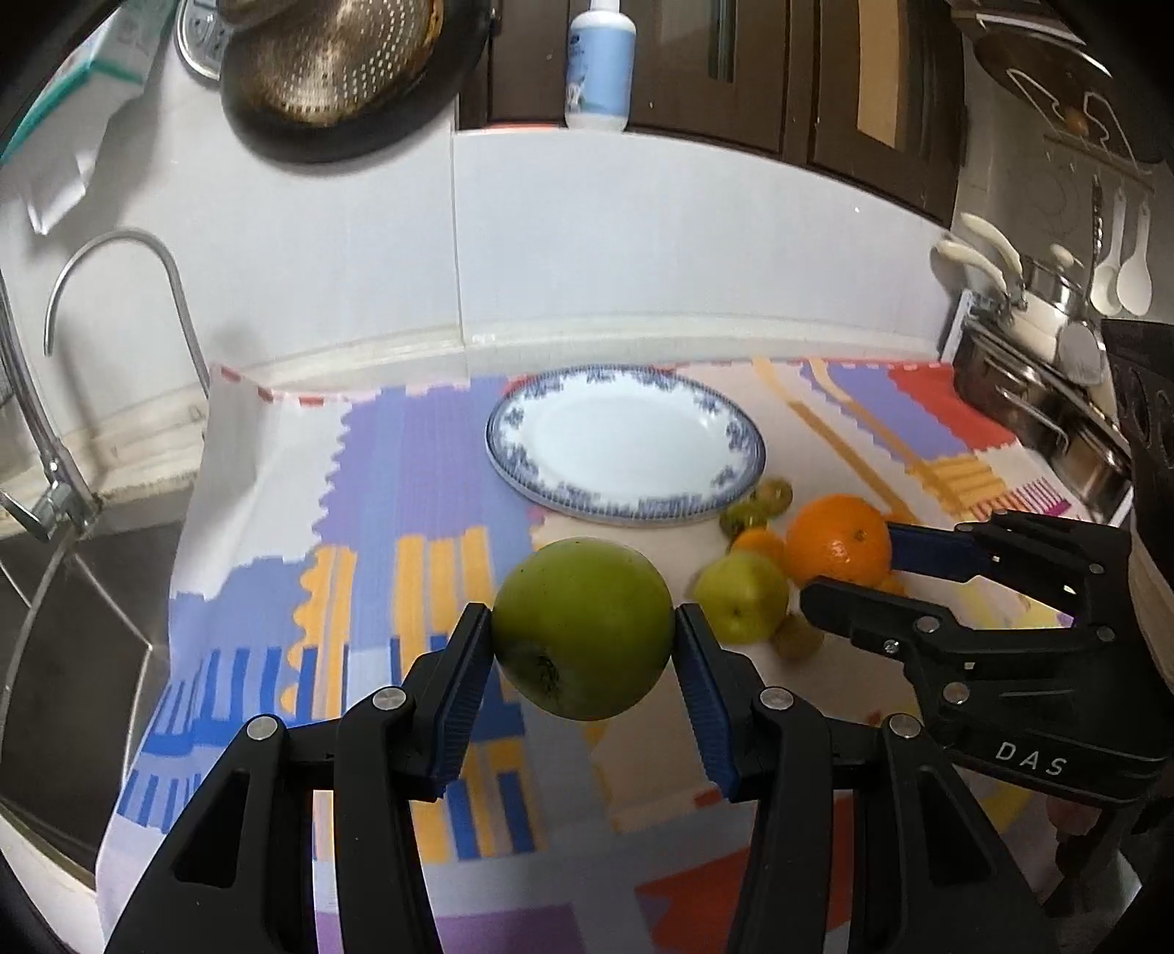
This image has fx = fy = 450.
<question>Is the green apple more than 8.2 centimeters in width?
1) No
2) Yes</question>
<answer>1</answer>
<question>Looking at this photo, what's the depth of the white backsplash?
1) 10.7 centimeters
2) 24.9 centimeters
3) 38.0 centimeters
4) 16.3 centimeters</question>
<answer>3</answer>
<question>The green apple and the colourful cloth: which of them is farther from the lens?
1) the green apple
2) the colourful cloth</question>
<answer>2</answer>
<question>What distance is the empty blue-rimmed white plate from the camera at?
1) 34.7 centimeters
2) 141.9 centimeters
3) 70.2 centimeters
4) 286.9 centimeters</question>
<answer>1</answer>
